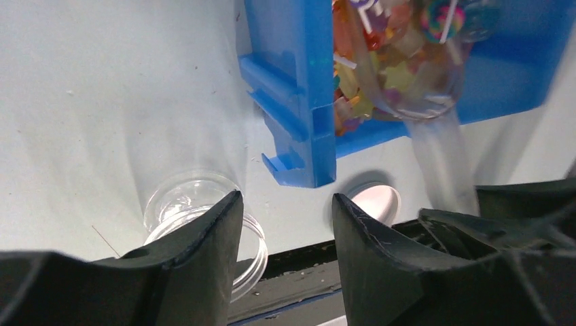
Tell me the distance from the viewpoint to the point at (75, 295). The depth is 0.041 metres.
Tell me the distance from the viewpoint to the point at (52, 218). The depth is 0.199 metres.
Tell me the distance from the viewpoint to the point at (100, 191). The depth is 0.203 metres.
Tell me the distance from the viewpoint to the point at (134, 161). The depth is 0.203 metres.
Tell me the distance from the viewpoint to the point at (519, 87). The depth is 0.170 metres.
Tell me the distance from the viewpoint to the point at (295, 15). The depth is 0.094 metres.
